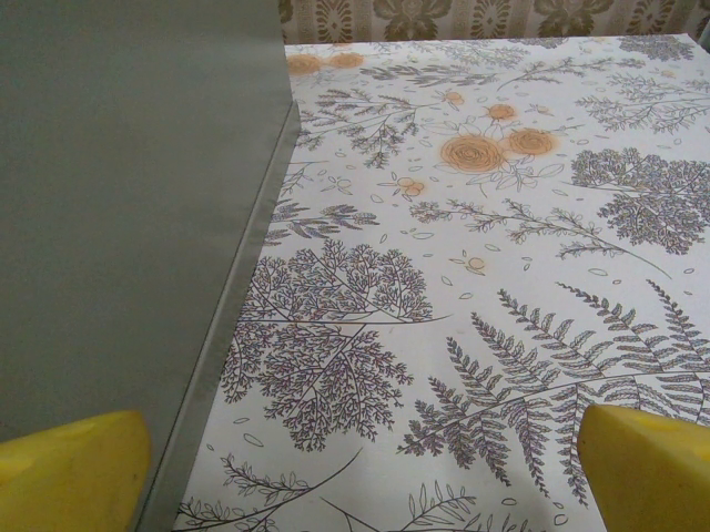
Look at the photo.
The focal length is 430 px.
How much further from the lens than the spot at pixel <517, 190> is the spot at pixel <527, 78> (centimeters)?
8.6 centimeters
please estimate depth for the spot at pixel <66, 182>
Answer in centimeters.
9.8 centimeters
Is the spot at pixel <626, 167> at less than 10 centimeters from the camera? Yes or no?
no
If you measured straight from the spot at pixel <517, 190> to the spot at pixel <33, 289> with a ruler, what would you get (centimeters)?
23.5 centimeters
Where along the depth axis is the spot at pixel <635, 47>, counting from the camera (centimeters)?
36.7 centimeters
